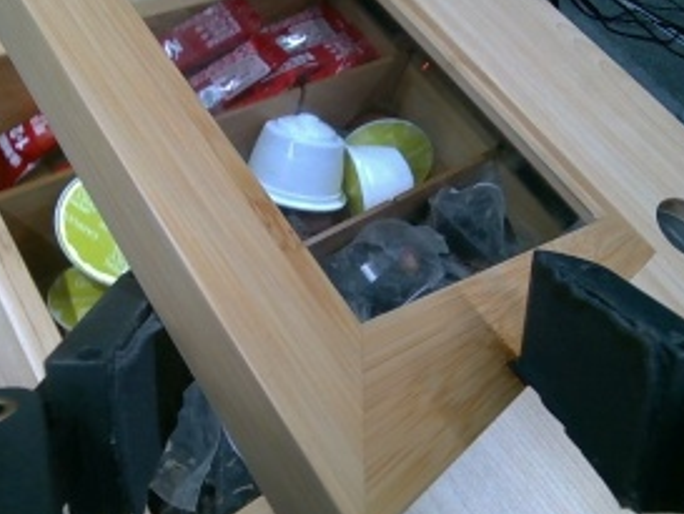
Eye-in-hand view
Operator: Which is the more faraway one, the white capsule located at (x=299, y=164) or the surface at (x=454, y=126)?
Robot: the surface at (x=454, y=126)
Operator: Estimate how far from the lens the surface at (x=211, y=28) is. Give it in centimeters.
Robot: about 25.7 cm
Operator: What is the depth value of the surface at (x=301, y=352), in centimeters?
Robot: about 7.7 cm
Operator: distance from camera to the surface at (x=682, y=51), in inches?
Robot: about 66.6 in
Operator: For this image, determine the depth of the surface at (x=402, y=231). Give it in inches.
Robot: about 8.9 in
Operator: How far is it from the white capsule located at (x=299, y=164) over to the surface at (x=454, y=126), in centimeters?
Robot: about 8.9 cm
